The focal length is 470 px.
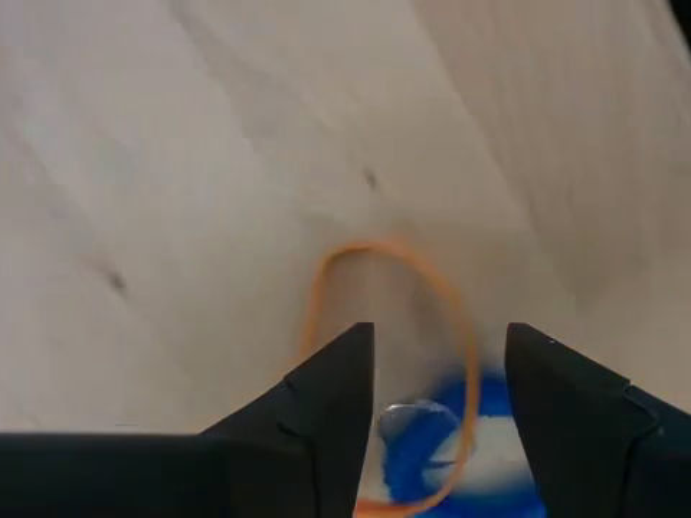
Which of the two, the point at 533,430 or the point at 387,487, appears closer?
the point at 533,430

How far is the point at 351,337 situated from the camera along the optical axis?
95 mm

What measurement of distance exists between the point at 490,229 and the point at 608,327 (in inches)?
1.56

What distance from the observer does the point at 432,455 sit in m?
0.122

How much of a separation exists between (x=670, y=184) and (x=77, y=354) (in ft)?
0.517

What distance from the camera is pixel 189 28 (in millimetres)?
112

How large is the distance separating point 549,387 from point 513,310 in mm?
38

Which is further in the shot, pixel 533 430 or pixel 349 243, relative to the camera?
pixel 349 243

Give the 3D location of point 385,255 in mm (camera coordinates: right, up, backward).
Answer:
(10, 1, -115)

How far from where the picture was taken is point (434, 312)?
116 millimetres

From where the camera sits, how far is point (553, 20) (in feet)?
0.331

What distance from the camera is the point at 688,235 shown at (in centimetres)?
10.5

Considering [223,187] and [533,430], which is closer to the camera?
[533,430]

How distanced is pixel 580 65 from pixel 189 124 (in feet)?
0.305

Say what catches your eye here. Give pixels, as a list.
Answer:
- orange band (389, 361)

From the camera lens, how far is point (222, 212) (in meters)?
0.119

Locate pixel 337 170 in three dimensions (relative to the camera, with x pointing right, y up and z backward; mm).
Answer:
(-2, 21, -113)

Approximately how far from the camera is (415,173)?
0.111 metres
